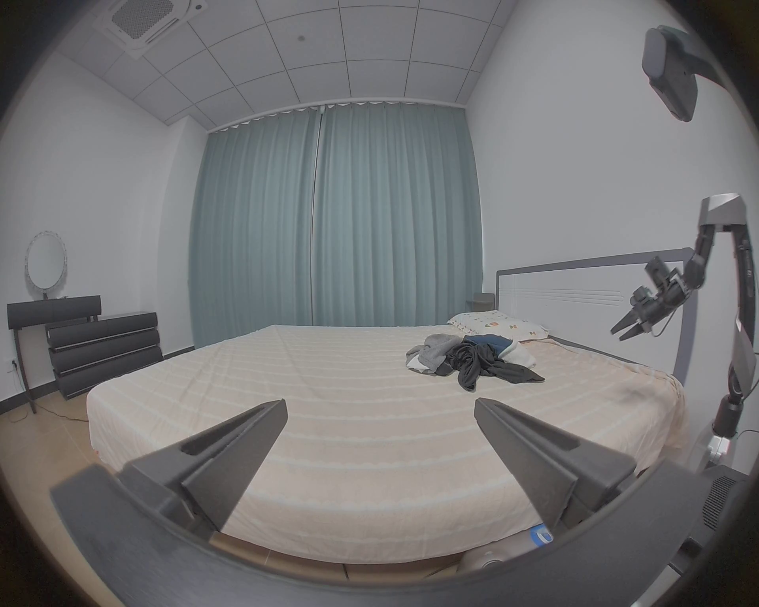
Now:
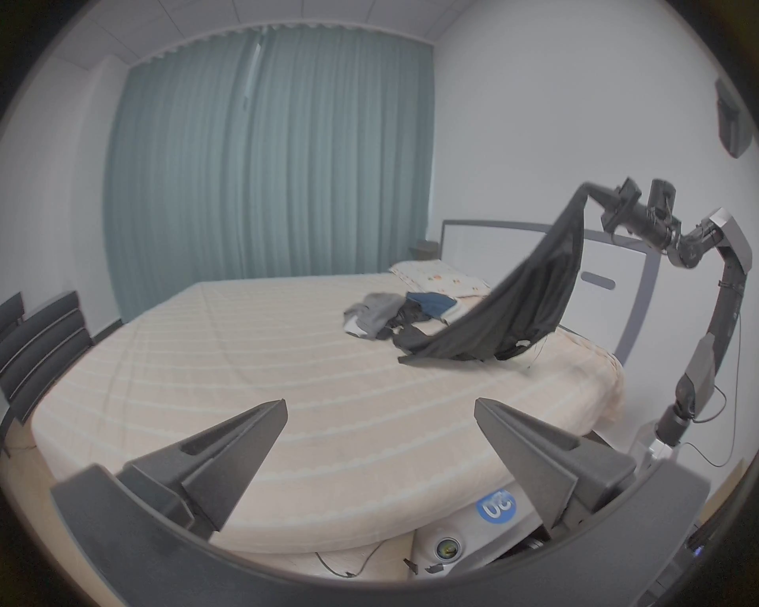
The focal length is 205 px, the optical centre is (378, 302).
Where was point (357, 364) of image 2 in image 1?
[419, 391]
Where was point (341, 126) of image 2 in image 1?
[398, 194]
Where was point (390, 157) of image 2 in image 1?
[443, 218]
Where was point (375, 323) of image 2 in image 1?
[435, 359]
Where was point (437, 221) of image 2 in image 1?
[491, 273]
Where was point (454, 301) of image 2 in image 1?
[510, 341]
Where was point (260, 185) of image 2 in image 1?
[331, 246]
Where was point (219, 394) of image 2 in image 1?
[294, 403]
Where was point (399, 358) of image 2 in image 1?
[457, 389]
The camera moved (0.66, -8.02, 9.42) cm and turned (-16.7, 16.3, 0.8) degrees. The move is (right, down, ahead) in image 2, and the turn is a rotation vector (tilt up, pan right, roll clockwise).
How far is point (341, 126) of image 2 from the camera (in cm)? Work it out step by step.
Match in image 1: (398, 194)
Lens distortion: too large to triangulate
Depth ≈ 137.2 cm
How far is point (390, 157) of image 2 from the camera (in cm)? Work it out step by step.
Match in image 1: (443, 218)
Lens distortion: too large to triangulate
Depth ≈ 158.6 cm
